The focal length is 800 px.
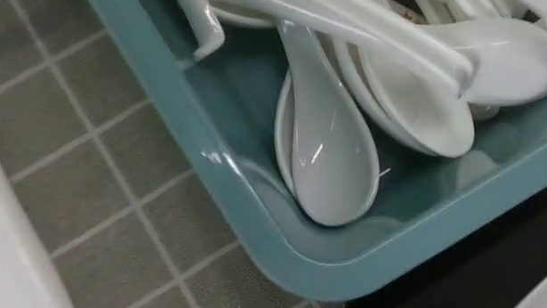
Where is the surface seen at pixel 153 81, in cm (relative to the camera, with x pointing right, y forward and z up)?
(-4.2, 28.5, 2.6)

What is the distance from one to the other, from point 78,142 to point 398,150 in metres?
0.15

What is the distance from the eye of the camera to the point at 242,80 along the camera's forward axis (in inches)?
14.73

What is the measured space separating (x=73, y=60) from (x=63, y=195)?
0.06m

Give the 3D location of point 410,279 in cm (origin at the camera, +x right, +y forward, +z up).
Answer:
(6.3, 36.5, -5.7)

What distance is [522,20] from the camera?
1.139 ft

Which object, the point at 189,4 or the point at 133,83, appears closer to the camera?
the point at 189,4

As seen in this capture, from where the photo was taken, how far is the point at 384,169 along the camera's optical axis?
0.36m

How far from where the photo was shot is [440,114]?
33.6 cm

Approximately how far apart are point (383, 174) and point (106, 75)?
0.14 metres

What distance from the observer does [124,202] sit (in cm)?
37.3

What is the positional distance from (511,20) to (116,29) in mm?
160

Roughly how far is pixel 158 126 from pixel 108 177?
0.105 ft

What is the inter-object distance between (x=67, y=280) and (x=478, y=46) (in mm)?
207

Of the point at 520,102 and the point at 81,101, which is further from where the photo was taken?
the point at 81,101

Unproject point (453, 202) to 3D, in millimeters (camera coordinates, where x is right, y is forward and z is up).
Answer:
(63, 280, -17)

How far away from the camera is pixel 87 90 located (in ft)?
1.24

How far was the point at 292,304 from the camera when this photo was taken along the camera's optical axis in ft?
1.20

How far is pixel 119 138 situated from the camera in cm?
37.6

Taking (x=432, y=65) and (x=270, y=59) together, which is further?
(x=270, y=59)

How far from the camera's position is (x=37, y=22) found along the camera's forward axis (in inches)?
15.06
